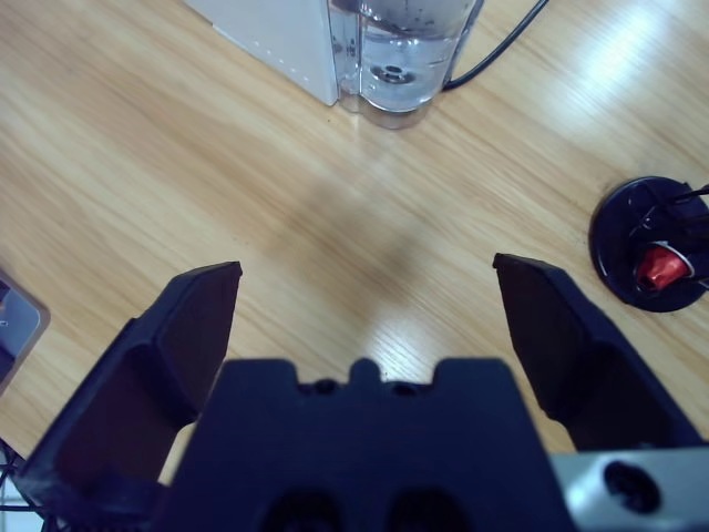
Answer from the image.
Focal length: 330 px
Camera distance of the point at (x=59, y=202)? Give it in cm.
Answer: Depth: 26.5 cm.
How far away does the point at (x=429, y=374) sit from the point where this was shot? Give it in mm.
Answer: I'd estimate 261 mm.
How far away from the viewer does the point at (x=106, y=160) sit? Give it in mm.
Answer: Looks like 268 mm.
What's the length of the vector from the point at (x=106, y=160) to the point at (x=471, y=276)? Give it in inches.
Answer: I get 12.3 in.
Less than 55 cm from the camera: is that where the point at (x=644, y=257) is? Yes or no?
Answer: yes
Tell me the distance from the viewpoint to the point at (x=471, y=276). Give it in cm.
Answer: About 26.6 cm from the camera.
